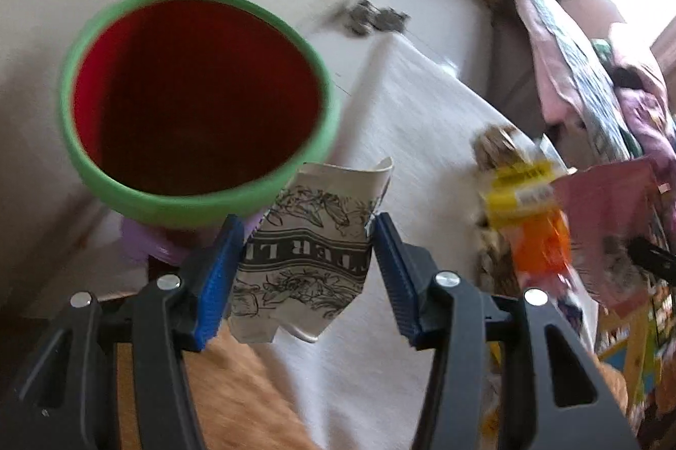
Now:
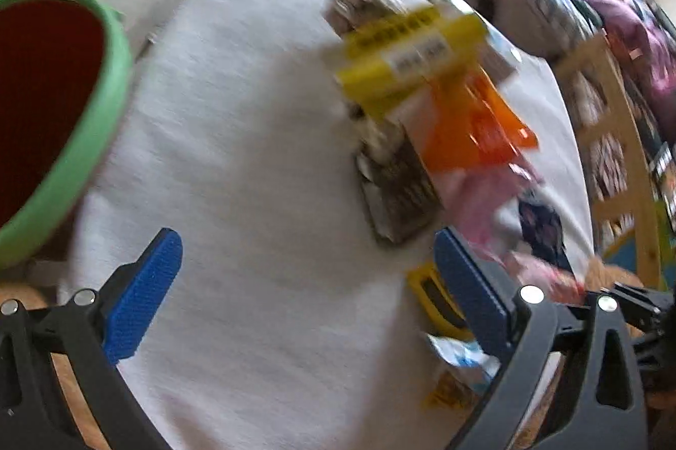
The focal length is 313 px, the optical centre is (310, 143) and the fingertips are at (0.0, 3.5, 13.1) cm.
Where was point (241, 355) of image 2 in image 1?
[390, 380]
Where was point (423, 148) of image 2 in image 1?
[514, 255]
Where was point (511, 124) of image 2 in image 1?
[568, 247]
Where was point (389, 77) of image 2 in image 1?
[514, 206]
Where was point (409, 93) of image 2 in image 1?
[521, 218]
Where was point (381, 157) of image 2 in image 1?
[495, 258]
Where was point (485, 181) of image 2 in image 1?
[543, 282]
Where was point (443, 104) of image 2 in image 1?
[533, 227]
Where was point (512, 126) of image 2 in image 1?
[568, 248]
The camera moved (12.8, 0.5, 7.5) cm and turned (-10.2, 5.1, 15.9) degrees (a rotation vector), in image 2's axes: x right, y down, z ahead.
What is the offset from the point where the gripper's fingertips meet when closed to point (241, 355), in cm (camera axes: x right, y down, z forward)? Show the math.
In image 1: (390, 380)
Lens distortion: too large to triangulate
Depth: about 14.5 cm
Right of the camera: about -3.9 cm
Down from the camera: about 12.1 cm
From the fingertips = (right, down, depth) - fingertips = (-3.9, 12.1, 14.5) - (0.0, 3.5, 13.1) = (-3.9, 8.6, 1.4) cm
If I closed now, would that point be between the fingertips? no
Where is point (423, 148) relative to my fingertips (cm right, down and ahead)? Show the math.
In image 1: (514, 255)
Lens distortion: too large to triangulate
Depth: about 22.3 cm
Right of the camera: about 8.5 cm
Down from the camera: about 0.4 cm
From the fingertips = (right, down, depth) - fingertips = (8.5, 0.4, 22.3) - (0.0, 3.5, 13.1) = (8.5, -3.1, 9.2) cm
If I closed now, would that point be between the fingertips? no
